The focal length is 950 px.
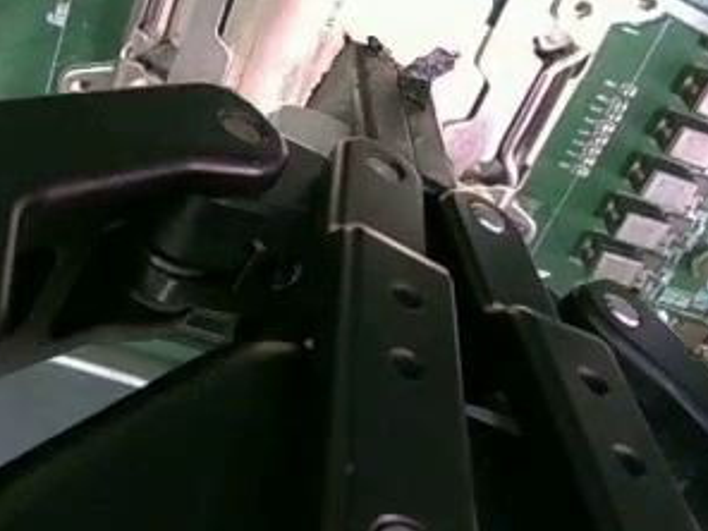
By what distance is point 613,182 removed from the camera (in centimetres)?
19.8

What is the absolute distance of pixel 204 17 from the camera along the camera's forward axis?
168 millimetres

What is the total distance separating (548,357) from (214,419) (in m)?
0.036

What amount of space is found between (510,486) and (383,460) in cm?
2.3

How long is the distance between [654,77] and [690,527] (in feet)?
0.392

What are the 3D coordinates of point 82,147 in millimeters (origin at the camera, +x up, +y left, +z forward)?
(12, 27, 94)

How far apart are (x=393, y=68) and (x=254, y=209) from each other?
0.064 metres

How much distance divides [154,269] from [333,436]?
0.042 metres

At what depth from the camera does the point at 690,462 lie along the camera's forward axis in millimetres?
110

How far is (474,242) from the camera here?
11.9cm

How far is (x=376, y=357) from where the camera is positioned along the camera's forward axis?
8.3cm

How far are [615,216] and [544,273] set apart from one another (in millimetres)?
22

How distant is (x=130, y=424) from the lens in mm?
76

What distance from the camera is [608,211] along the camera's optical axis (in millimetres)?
200

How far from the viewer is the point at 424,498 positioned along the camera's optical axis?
0.235 ft

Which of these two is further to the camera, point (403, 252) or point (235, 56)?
point (235, 56)

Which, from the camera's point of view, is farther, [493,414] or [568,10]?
[568,10]

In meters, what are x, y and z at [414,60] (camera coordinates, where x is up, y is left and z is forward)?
(0.038, -0.011, 0.173)

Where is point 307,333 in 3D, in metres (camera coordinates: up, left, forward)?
(-0.007, 0.005, 0.094)

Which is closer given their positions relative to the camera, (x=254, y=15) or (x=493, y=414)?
(x=493, y=414)

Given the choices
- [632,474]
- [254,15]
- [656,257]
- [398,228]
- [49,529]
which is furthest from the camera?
[656,257]

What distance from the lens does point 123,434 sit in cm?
7.4

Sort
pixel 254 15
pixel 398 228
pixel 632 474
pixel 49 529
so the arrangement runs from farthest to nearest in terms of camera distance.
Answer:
pixel 254 15
pixel 398 228
pixel 632 474
pixel 49 529
